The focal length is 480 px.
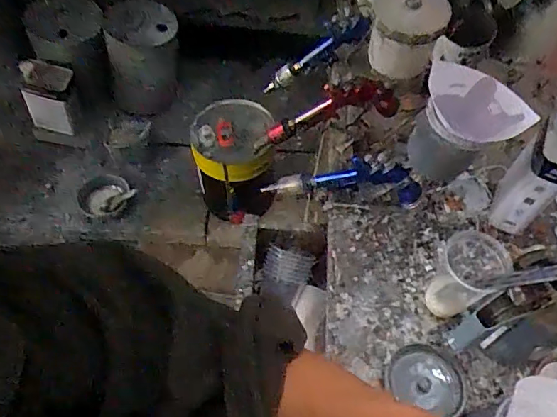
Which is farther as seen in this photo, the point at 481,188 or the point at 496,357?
the point at 481,188

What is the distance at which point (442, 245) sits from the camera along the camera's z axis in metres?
0.765

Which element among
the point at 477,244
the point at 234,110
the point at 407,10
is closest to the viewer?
the point at 407,10

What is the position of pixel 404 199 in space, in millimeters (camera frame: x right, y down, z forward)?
(206, -15, 783)

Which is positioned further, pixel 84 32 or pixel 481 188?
pixel 84 32

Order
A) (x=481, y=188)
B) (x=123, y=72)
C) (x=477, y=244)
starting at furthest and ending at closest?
(x=123, y=72)
(x=481, y=188)
(x=477, y=244)

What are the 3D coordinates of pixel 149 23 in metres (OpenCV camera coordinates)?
(-0.435, -0.625, 1.614)

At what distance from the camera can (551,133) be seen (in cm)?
67.9

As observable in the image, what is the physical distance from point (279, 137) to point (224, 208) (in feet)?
2.592

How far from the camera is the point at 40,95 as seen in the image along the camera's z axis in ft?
5.221

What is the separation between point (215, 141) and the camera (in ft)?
4.585

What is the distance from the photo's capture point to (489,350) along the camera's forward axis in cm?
65.6

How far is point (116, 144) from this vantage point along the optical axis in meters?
1.743

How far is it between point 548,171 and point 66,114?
1531mm

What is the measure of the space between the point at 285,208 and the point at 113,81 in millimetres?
1079

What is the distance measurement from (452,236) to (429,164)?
19.1cm

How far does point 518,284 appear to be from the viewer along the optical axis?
0.544m

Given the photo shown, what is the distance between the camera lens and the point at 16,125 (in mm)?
1639

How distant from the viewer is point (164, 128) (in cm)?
171.0

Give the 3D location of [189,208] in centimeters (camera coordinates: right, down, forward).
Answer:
(-31.6, -0.1, 169.6)

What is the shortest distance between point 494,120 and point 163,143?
1324mm

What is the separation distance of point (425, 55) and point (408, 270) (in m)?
0.319

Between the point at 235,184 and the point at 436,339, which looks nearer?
the point at 436,339
